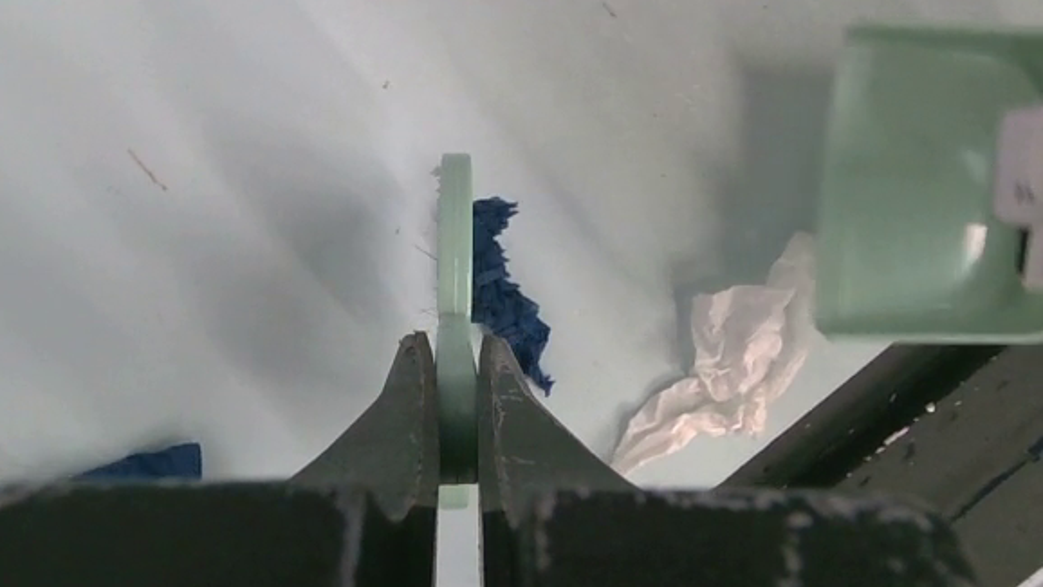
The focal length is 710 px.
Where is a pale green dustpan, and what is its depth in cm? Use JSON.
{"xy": [917, 251], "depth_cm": 33.3}
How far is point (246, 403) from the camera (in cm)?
35.3
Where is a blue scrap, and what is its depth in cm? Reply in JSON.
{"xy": [504, 309], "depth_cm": 35.2}
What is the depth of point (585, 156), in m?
0.357
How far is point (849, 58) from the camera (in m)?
0.316
